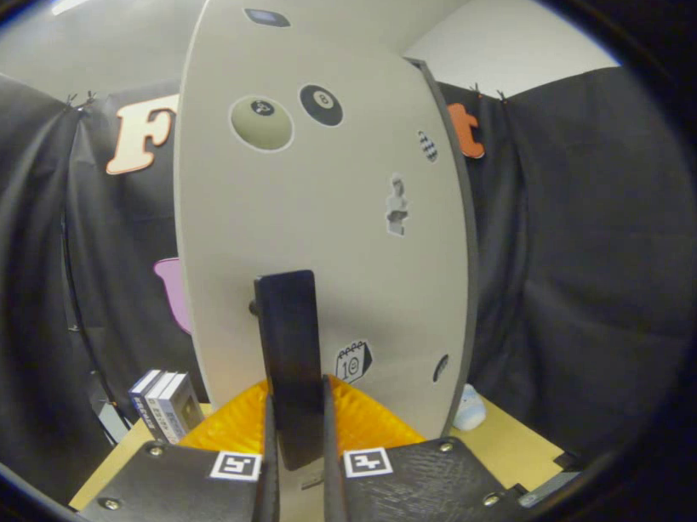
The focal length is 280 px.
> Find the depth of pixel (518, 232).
~1.066 m
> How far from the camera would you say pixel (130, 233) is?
~0.640 m
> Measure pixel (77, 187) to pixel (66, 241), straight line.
~0.214 m
